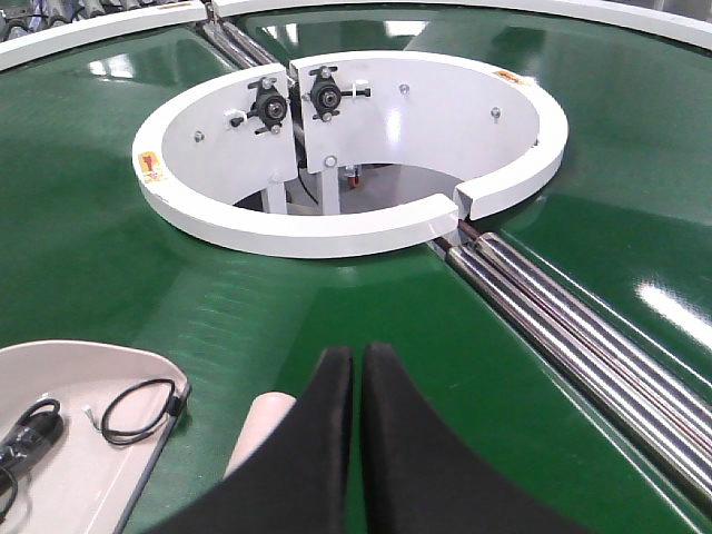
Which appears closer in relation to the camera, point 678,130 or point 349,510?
point 349,510

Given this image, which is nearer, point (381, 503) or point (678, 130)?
point (381, 503)

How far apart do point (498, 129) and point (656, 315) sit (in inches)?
19.97

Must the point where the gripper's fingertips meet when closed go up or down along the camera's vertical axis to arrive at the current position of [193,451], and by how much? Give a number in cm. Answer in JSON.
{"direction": "down", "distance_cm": 13.2}

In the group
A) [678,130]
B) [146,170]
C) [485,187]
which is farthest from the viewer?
[678,130]

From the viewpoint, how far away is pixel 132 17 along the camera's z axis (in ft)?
4.35

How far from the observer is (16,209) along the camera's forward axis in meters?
0.73

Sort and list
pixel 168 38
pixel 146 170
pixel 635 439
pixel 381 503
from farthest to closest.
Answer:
pixel 168 38, pixel 146 170, pixel 635 439, pixel 381 503

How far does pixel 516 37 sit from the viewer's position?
1.26 meters

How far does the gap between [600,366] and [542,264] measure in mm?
148

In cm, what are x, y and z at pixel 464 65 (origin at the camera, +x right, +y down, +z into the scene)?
(19.8, -33.7, 101.4)

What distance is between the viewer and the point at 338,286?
0.59 m

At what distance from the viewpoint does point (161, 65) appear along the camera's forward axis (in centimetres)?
116.5

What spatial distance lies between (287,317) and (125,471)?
19.7 cm

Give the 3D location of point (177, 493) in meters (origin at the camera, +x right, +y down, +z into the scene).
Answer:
(-0.133, 0.183, 0.415)

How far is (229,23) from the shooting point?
54.97 inches

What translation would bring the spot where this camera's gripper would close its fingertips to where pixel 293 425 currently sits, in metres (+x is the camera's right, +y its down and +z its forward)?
(-0.010, -0.003, -0.035)

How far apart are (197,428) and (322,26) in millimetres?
1158

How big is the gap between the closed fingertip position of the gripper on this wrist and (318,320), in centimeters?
43.6

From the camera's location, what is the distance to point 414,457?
0.07 meters

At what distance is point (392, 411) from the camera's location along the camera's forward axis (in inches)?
3.45

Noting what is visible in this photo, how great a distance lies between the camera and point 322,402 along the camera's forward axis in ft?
0.30

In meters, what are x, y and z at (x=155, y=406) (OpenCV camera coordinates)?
(-0.171, 0.135, 0.474)

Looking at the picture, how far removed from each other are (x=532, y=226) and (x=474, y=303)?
16.9 cm

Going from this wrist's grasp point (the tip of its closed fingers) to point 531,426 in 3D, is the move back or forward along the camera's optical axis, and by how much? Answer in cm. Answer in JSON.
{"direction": "forward", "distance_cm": 32.9}

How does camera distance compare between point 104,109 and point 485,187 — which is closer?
point 485,187

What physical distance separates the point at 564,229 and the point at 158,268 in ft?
1.58
